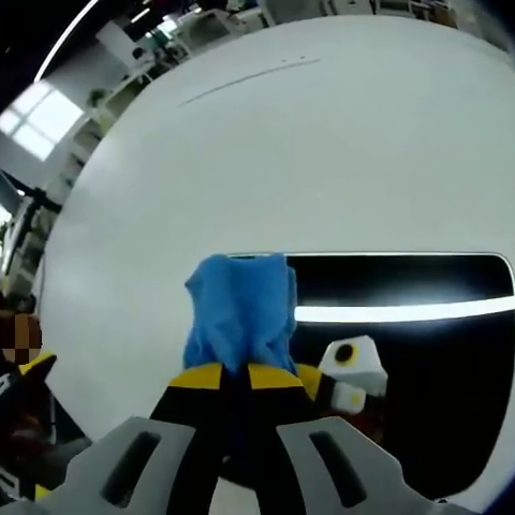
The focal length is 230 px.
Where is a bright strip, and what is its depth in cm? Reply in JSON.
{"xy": [386, 315], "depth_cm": 10.1}
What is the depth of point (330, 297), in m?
0.123
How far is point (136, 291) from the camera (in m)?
0.218
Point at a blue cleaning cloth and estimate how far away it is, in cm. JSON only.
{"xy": [244, 297], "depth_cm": 12.0}
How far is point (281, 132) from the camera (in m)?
0.205
